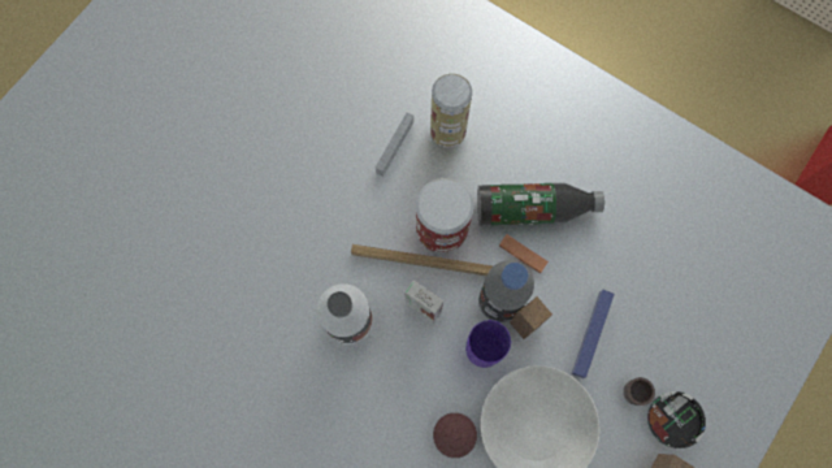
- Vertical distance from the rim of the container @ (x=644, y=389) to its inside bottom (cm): 2.3
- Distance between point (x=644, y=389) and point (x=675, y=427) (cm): 6.1
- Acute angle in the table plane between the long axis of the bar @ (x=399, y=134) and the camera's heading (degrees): 28
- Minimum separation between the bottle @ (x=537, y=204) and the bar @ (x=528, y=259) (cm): 1.3
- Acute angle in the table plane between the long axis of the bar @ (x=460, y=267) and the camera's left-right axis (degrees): 9
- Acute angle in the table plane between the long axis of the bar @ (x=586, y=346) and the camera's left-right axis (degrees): 68
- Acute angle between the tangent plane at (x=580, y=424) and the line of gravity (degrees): 52
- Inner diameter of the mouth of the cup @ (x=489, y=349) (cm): 5.2
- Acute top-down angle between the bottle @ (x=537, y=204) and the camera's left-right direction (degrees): 2
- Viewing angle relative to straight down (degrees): 16
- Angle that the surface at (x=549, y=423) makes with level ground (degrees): 0
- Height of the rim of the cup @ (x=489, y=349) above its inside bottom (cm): 7.4
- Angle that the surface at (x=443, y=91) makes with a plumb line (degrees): 90
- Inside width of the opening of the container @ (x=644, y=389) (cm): 2.9
